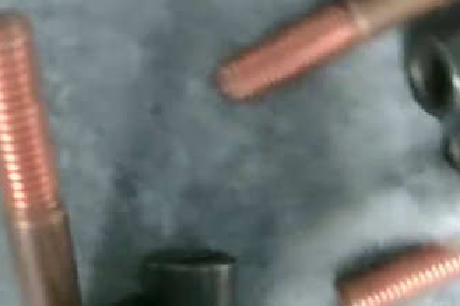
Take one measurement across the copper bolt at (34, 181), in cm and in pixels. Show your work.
Actual size ≈ 1.0 cm
Endpoints: (0, 188), (57, 177)
Size in the image = √((57 - 0)² + (188 - 177)²) = 58 px
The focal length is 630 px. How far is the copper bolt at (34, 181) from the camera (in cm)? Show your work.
Distance = focal length · actual size / size in the image = 630 · 1.0 / 58 = 10.9 cm
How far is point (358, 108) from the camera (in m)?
0.133
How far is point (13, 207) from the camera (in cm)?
11.4
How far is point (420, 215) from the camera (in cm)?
13.9
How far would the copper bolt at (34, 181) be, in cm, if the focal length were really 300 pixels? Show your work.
Distance = focal length · actual size / size in the image = 300 · 1.0 / 58 = 5.2 cm
